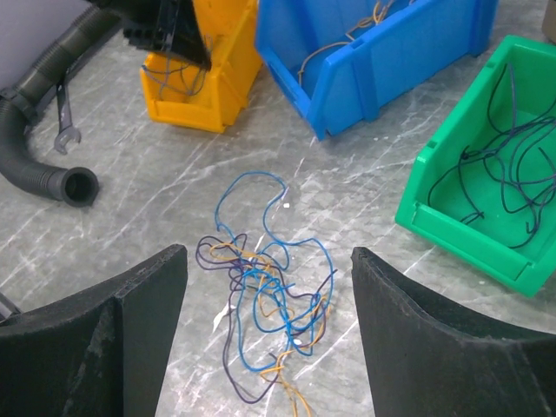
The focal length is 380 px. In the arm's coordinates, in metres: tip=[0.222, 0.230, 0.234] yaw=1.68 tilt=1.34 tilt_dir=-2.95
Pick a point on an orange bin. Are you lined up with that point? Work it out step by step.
Orange bin: pixel (197, 109)
Spot straight below the gripper: (362, 331)
Offset right in the picture: about -0.166 m
Offset up in the picture: about 0.258 m
Picture right, in the arm's axes = (cos(yaw), sin(yaw)) = (cos(1.68), sin(1.68)) = (-0.109, 0.994)
Picture up, in the arm's axes = (-sin(yaw), cos(yaw)) = (-0.994, -0.109)
Move = offset right * picture right + offset up * picture up = -0.166 * (-0.109, 0.994) + 0.258 * (-0.994, -0.109) = (-0.238, -0.193) m
Goal = tip + move = (0.222, 0.230) + (-0.238, -0.193) = (-0.016, 0.037) m
Distance to move = sqrt((-0.238)^2 + (-0.193)^2) = 0.306 m
Lined up (within 0.02 m)? 0.306 >= 0.02, so no
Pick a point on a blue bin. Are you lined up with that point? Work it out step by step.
Blue bin: pixel (433, 30)
Spot straight below the gripper: (362, 331)
Offset right in the picture: about 0.103 m
Offset up in the picture: about 0.262 m
Picture right, in the arm's axes = (cos(yaw), sin(yaw)) = (cos(1.68), sin(1.68)) = (-0.109, 0.994)
Picture up, in the arm's axes = (-sin(yaw), cos(yaw)) = (-0.994, -0.109)
Move = offset right * picture right + offset up * picture up = 0.103 * (-0.109, 0.994) + 0.262 * (-0.994, -0.109) = (-0.272, 0.074) m
Goal = tip + move = (0.222, 0.230) + (-0.272, 0.074) = (-0.050, 0.304) m
Distance to move = sqrt((-0.272)^2 + 0.074^2) = 0.282 m
Lined up (within 0.02 m)? 0.282 >= 0.02, so no
